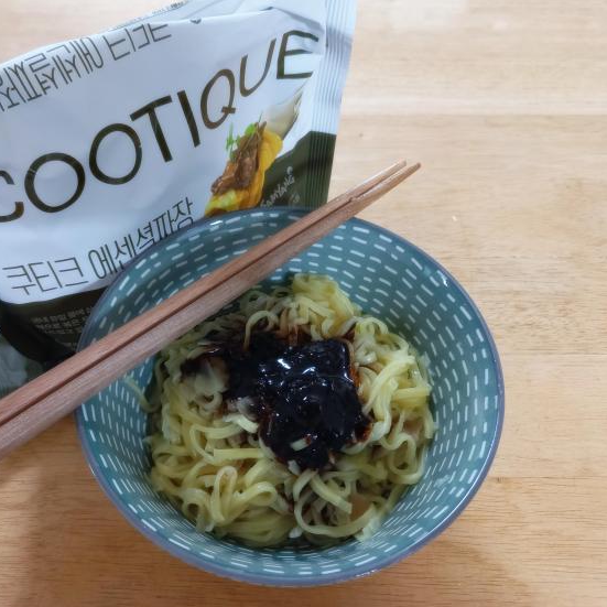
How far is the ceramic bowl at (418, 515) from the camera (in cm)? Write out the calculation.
Edges: (78, 408), (505, 408)
Real size ≈ 17.5 cm
Size in the image = 505 - 78 = 427 px
Focal length ≈ 640 px
Depth = focal length * real size / size in the image = 640 * 17.5 / 427 = 26.2 cm
